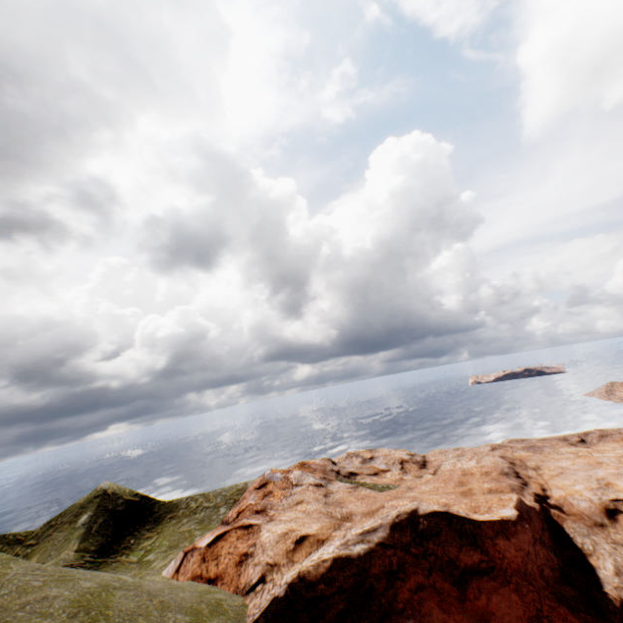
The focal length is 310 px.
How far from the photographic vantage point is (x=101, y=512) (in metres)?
25.9

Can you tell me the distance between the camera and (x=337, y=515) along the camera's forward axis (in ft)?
69.0

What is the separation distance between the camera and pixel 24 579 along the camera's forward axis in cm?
1012

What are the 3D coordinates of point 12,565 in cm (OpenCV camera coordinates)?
(-1023, 874, 1070)

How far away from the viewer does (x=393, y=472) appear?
123 ft

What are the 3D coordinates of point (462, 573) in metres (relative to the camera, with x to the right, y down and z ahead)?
(7.62, 13.32, 15.89)

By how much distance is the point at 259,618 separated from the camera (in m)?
12.3

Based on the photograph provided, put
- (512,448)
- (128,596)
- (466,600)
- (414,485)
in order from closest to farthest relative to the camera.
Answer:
(128,596), (466,600), (414,485), (512,448)

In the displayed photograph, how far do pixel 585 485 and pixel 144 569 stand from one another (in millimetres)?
38733

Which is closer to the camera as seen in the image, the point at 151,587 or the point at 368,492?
the point at 151,587

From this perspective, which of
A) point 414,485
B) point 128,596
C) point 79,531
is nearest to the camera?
point 128,596

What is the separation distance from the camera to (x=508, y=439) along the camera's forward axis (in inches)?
1884

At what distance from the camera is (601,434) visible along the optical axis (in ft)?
159

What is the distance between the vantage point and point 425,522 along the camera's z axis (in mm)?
16276

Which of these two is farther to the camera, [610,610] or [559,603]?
[610,610]

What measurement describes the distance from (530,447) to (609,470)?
945 centimetres

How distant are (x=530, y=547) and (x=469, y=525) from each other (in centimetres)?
450

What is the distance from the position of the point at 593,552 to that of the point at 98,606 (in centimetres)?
3013

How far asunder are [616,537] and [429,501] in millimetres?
15917

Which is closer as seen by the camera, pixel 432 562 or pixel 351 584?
pixel 351 584

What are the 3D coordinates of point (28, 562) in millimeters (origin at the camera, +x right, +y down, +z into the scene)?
(-10052, 8992, 11135)

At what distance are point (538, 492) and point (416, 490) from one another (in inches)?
434

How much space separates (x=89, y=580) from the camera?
11336mm
